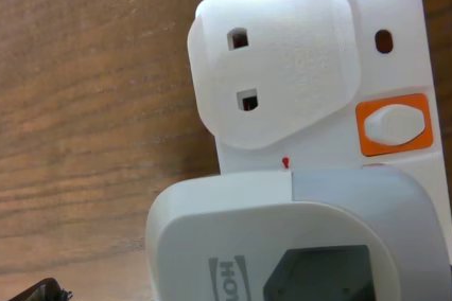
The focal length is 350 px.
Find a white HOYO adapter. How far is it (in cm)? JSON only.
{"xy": [291, 260], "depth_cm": 6.5}
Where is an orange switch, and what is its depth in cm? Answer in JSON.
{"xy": [395, 125], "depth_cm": 9.7}
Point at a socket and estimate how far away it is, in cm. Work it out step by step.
Location: (397, 47)
Endpoints: (217, 141), (437, 112)
Apparent size = sqrt((437 - 217)^2 + (141 - 112)^2) = 222 px
Physical size ≈ 6.4 cm
Distance from the camera = focal length * physical size / apparent size = 350 * 6.4 / 222 = 10.1 cm
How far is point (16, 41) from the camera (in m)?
0.158
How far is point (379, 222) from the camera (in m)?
0.069
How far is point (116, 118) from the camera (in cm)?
14.7
